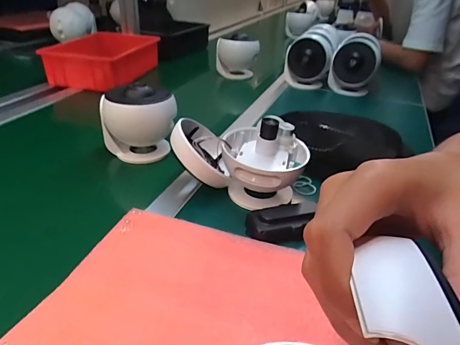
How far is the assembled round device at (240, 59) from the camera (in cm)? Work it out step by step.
Endpoints: (238, 33), (238, 80)
Real size ~ 14.6 cm
Apparent size = 80 - 33 = 47 px
Focal length ~ 360 px
Depth = focal length * real size / apparent size = 360 * 14.6 / 47 = 111.8 cm
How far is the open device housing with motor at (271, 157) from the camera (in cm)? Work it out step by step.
Endpoints: (265, 116), (265, 208)
Real size ~ 12.9 cm
Apparent size = 208 - 116 = 92 px
Depth = focal length * real size / apparent size = 360 * 12.9 / 92 = 50.5 cm
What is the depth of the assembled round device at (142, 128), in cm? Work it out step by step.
Endpoints: (138, 83), (138, 164)
Real size ~ 13.8 cm
Apparent size = 164 - 83 = 81 px
Depth = focal length * real size / apparent size = 360 * 13.8 / 81 = 61.3 cm
